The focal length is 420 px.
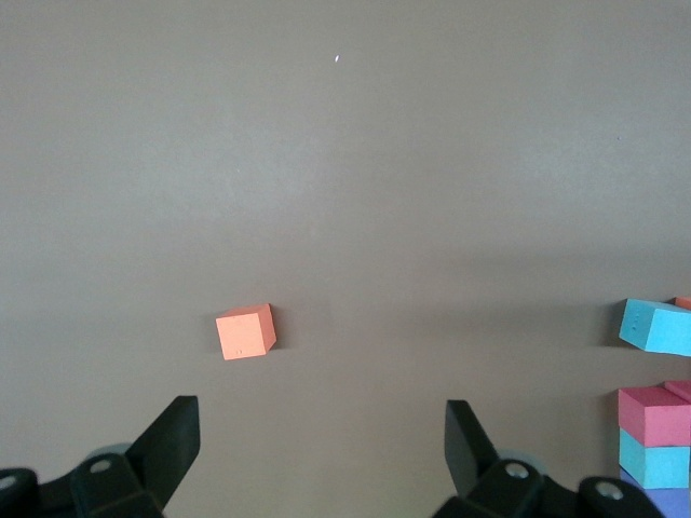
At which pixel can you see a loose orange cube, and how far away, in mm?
(245, 331), 570 mm

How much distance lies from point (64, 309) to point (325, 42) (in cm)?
55.9

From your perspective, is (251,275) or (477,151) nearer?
(477,151)

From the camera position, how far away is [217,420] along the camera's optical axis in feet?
2.148

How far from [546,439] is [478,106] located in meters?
0.504

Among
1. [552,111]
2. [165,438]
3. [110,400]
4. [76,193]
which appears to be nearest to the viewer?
[165,438]

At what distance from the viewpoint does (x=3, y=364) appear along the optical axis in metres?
0.659

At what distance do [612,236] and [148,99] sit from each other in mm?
689

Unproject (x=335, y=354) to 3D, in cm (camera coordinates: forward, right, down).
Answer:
(63.0, -2.1, 13.7)

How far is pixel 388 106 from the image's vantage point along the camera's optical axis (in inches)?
22.81

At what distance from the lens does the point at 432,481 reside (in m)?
0.650

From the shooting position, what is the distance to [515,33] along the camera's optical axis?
560 millimetres

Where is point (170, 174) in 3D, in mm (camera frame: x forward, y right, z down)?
(607, -260, -130)

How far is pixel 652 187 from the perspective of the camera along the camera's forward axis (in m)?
0.576

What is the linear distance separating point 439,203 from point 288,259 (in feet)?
0.762

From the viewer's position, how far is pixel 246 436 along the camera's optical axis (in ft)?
2.151

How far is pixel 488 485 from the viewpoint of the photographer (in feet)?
0.329

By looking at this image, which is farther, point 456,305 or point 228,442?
point 228,442
